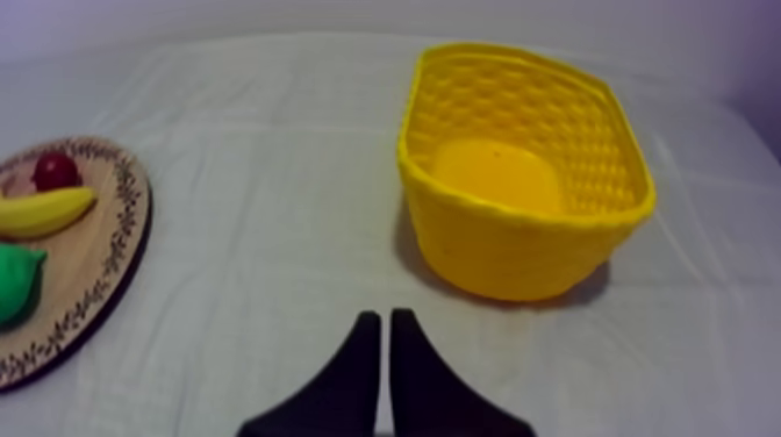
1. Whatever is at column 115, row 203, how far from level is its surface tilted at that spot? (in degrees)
Roughly 10 deg
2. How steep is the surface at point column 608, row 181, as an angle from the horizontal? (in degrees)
Roughly 77 deg
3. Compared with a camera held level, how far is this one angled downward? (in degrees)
Roughly 47 deg
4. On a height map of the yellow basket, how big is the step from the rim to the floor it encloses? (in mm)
Roughly 101 mm
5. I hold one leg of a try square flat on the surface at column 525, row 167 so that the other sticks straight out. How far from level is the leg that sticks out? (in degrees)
Roughly 87 deg
